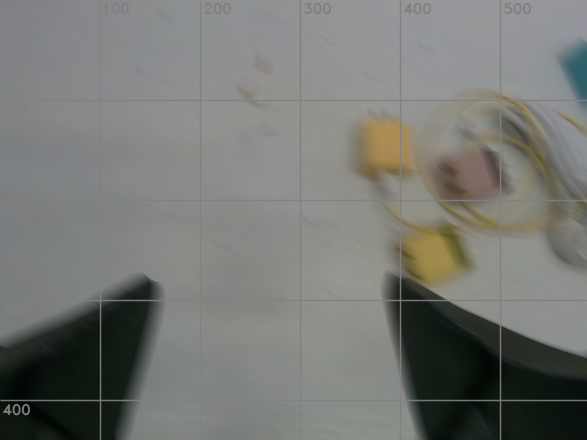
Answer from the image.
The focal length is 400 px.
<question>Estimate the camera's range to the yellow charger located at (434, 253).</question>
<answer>Around 31.2 cm</answer>
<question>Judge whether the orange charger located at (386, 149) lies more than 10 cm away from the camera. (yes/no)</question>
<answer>Yes</answer>
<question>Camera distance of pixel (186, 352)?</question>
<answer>Around 29.9 cm</answer>
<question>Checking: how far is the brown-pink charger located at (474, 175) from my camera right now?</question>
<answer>Around 32.9 cm</answer>
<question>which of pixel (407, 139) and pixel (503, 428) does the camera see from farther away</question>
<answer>Pixel (407, 139)</answer>
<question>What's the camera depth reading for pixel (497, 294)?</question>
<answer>Around 33.6 cm</answer>
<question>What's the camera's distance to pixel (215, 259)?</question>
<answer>Around 31.9 cm</answer>
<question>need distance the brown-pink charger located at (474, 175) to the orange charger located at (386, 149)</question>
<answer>Around 7.7 cm</answer>
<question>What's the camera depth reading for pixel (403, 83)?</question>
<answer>Around 37.7 cm</answer>
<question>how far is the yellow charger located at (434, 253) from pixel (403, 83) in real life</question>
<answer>Around 17.0 cm</answer>
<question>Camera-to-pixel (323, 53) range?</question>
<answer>Around 37.6 cm</answer>
